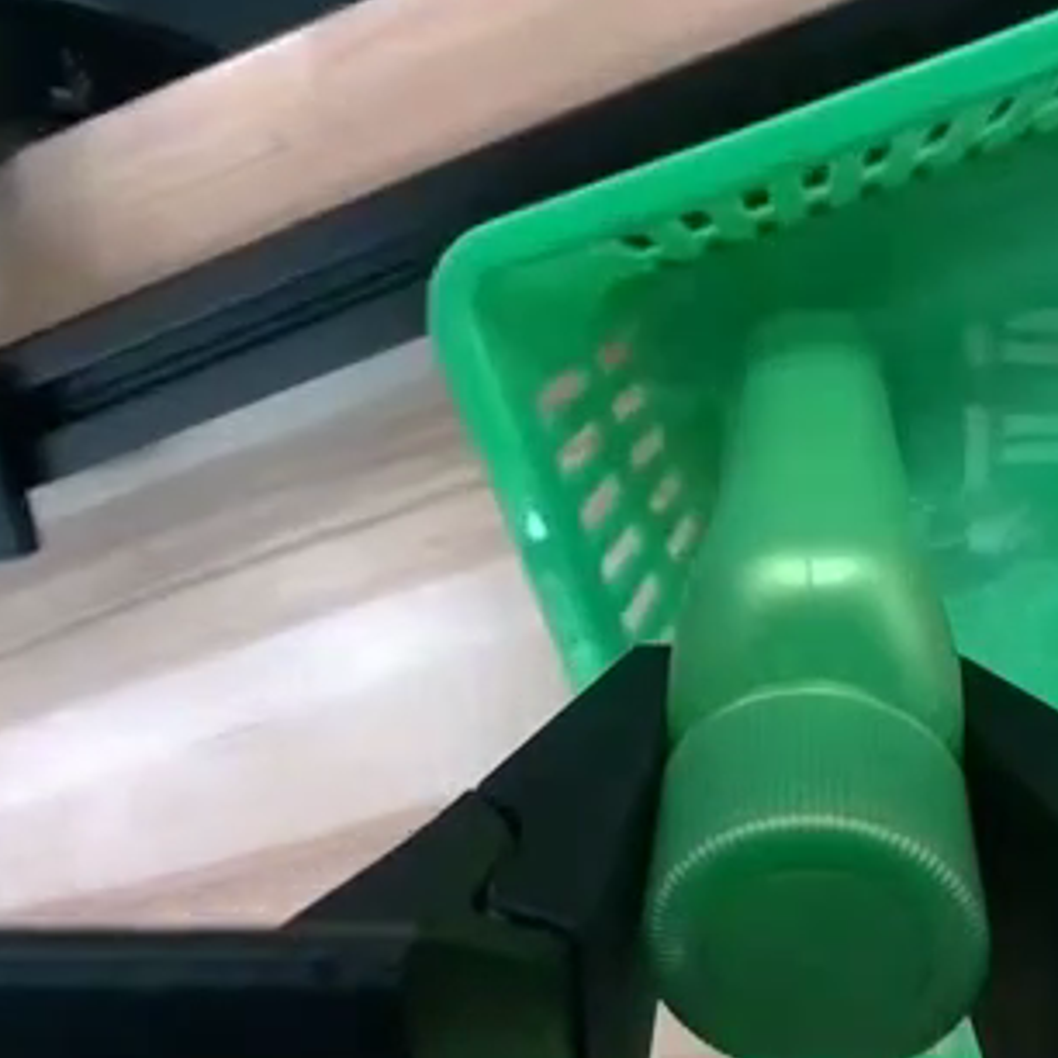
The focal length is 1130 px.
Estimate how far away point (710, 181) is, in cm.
10.9
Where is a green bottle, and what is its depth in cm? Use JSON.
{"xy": [800, 641], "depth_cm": 8.5}
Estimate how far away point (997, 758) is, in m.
0.083
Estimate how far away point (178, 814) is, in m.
0.196
